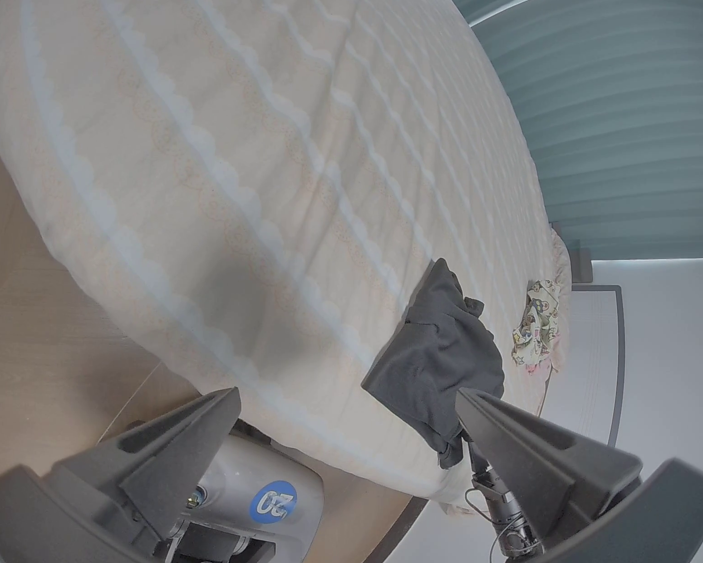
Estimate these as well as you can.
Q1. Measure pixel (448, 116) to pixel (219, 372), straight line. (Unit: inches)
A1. 19 in.

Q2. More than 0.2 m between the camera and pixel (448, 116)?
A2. Yes.

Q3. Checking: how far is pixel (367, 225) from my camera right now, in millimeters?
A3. 219 mm.

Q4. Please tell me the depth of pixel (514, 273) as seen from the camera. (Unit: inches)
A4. 21 in.

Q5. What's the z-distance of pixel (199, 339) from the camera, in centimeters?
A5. 13 cm.

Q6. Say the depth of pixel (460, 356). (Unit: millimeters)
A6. 278 mm.

